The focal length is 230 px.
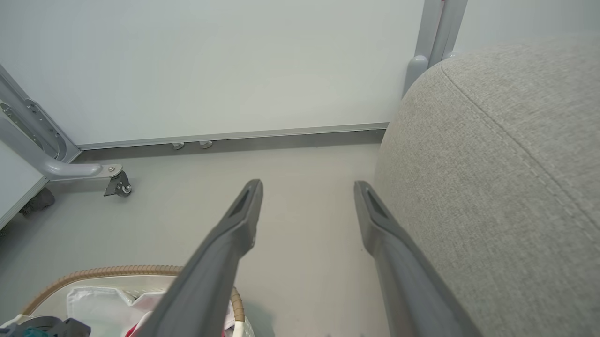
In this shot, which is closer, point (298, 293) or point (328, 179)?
point (298, 293)

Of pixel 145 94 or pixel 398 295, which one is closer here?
pixel 398 295

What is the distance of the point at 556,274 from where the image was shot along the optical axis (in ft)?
0.319

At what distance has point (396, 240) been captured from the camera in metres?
0.074

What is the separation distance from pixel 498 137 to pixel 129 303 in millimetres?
450

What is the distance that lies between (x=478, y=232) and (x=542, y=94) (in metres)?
0.102

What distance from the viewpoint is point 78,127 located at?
2.032 ft

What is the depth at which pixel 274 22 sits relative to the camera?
436 millimetres

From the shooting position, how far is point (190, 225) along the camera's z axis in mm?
512

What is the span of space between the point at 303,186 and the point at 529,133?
17.58 inches

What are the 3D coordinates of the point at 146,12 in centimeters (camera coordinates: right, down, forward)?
(-29.4, -29.7, 42.6)

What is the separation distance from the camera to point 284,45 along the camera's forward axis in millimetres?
462

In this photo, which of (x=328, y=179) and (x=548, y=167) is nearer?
(x=548, y=167)

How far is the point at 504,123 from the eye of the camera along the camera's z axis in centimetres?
14.7

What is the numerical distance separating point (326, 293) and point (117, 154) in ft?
2.586

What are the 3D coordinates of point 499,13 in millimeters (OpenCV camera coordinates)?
(376, -291, 412)

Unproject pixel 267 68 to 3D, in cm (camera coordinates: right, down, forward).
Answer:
(-6.9, -21.5, 49.7)

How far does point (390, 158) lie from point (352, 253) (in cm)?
23.3

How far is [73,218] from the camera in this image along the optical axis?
57.0cm

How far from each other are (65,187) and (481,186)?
961mm

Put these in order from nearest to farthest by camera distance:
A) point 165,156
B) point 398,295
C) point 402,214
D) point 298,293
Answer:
point 398,295 → point 402,214 → point 298,293 → point 165,156

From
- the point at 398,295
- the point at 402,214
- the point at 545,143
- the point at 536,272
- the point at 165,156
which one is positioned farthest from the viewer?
the point at 165,156

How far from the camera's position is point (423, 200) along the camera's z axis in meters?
0.189
